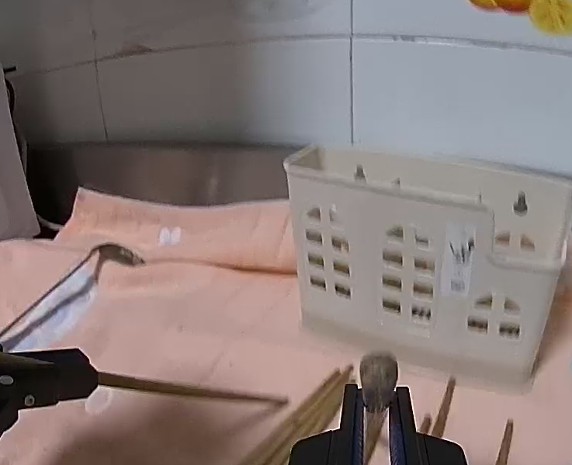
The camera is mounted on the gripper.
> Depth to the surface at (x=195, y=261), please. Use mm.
Looks like 484 mm.
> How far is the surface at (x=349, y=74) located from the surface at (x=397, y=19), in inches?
About 2.7 in, straight-line.
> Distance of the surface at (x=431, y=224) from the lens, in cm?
Maybe 27.8 cm.
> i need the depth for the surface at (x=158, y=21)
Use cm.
Estimated at 47.8 cm.
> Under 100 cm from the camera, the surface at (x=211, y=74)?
Yes
